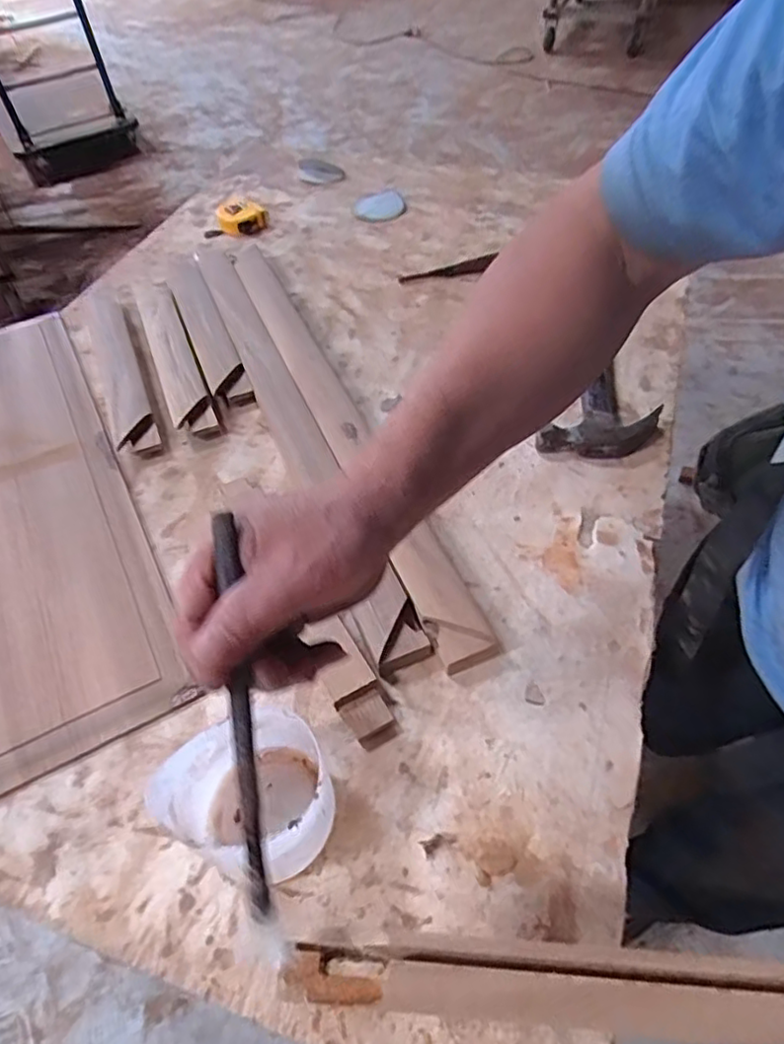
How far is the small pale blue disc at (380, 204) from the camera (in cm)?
107.2
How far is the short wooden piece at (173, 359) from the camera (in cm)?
81.5
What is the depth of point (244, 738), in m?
0.276
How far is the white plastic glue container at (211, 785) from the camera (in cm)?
42.6
